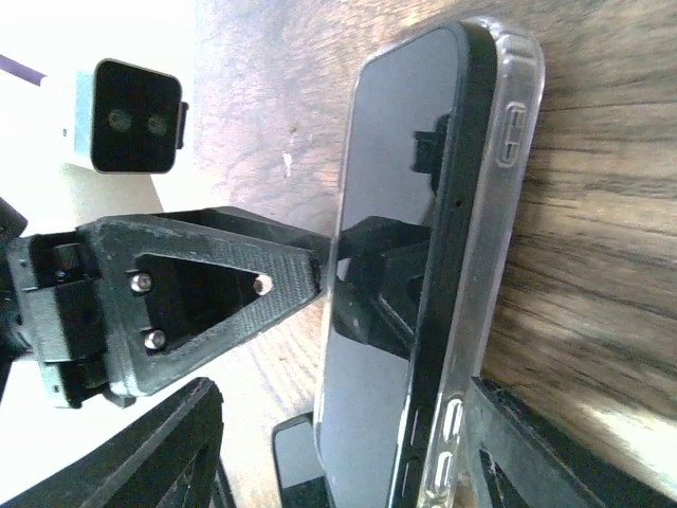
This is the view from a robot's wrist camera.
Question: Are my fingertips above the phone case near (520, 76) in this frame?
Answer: No.

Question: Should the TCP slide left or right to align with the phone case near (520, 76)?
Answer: Right.

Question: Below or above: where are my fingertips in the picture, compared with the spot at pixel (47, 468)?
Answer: Above.

